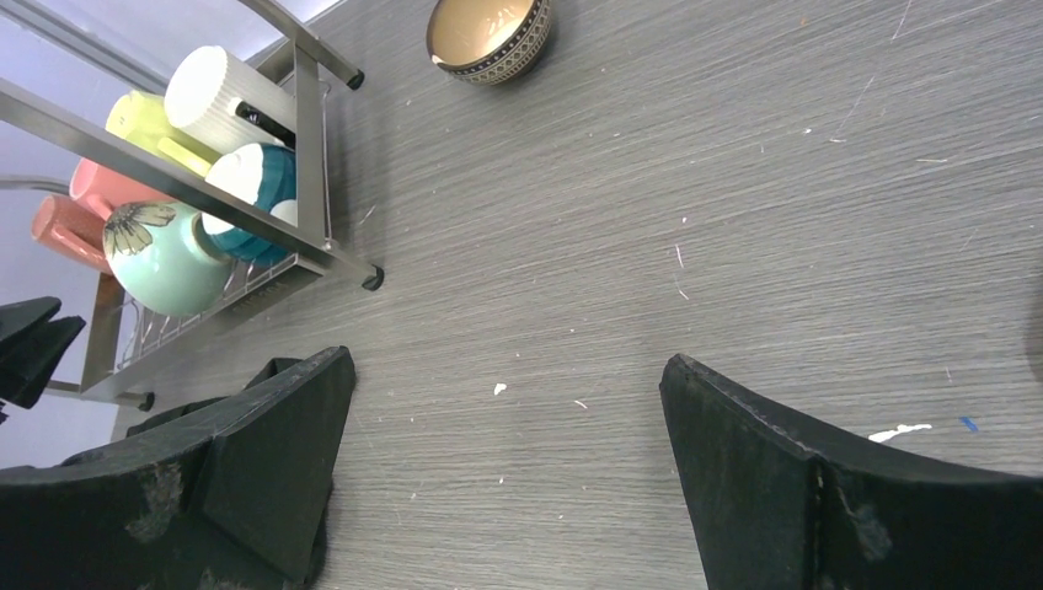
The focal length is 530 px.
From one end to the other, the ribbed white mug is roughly 0.118 m.
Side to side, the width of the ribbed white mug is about 0.080 m.
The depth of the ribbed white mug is 0.461 m.
